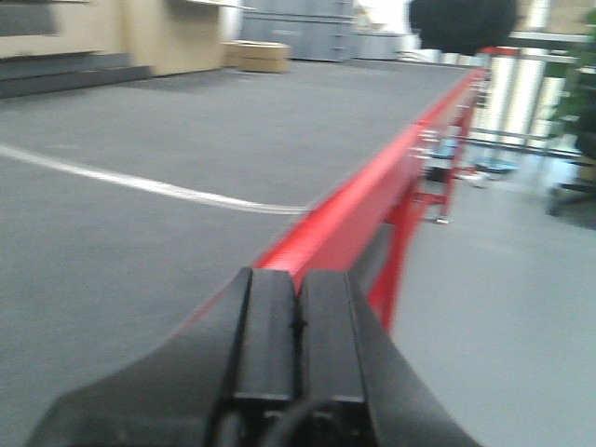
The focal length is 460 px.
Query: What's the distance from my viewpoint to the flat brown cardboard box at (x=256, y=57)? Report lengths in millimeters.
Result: 1831 mm.
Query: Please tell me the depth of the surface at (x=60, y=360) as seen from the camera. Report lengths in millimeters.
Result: 279 mm.
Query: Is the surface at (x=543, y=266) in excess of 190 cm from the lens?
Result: Yes.
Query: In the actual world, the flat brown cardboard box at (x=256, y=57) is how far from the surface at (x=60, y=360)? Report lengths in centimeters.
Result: 169.1 cm.
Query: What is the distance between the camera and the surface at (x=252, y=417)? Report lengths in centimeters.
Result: 7.6 cm.
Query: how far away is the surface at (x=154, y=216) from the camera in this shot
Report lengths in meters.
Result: 0.481 m.
